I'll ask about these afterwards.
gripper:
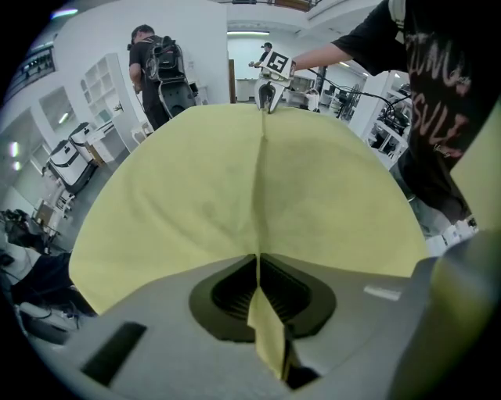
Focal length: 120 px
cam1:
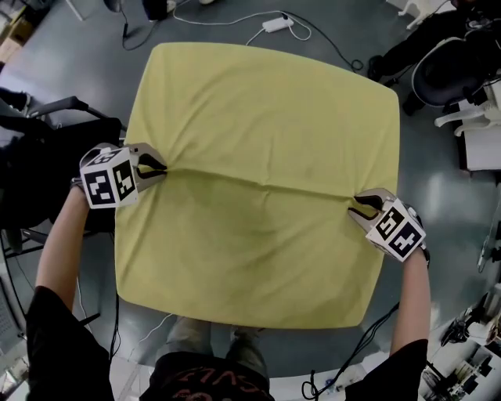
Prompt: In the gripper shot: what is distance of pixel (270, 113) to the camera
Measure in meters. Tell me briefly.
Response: Approximately 0.35m.

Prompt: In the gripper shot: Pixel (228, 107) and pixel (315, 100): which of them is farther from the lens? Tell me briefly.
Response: Pixel (315, 100) is the farther one.

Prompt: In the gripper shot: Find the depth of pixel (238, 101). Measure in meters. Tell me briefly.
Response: It's 3.37m away.

